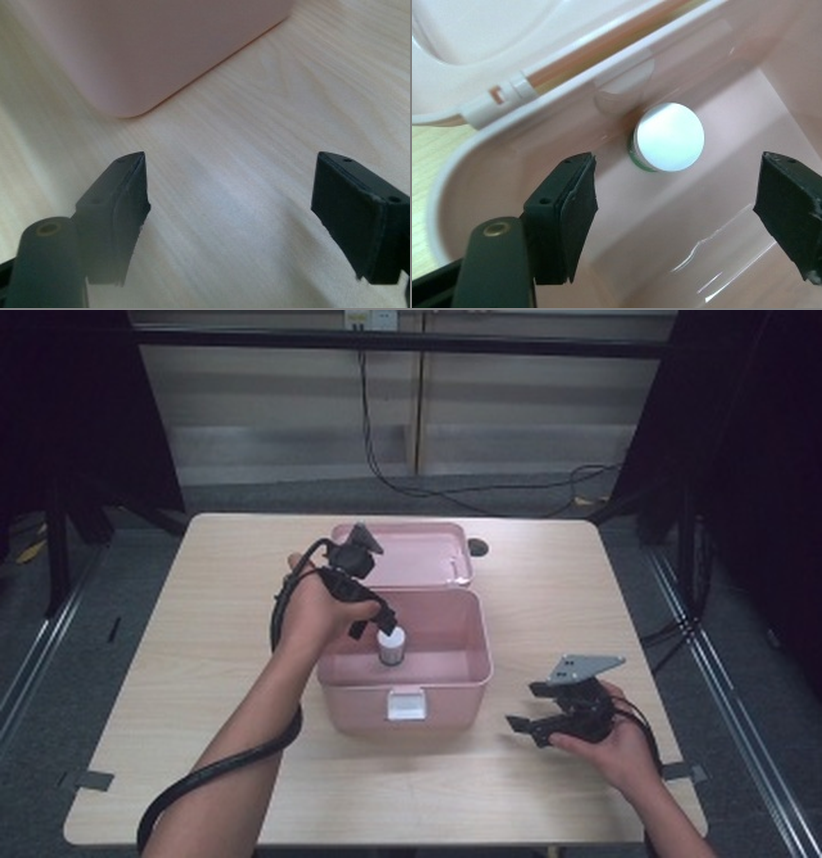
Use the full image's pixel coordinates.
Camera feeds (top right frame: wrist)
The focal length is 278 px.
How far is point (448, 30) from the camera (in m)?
0.109
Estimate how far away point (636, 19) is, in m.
0.094
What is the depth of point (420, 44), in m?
0.099
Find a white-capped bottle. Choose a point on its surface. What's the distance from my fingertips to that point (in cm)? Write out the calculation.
Where the fingertips would meet: at (674, 170), depth ≈ 11.2 cm
White-capped bottle: at (668, 137), depth ≈ 15.8 cm
Forward = object depth − fingertip depth = 15.8 − 11.2 = 4.6 cm
Right of the fingertips ≈ 0.1 cm
Down from the fingertips ≈ -1.6 cm
Distance = √(forward² + right² + down²) = √(4.6² + 0.1² + (-1.6)²) = 4.9 cm
